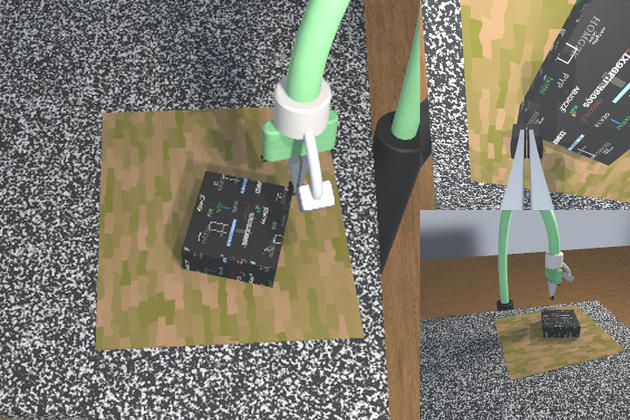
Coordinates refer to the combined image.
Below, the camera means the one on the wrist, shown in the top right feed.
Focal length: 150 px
(1) find the forward offset of the box from the fingertips along the tool axis
I need it in inches. Round it.
Solution: 2 in.
(2) Left or right: which way must the jaws travel to line up with the box?
Solution: Right.
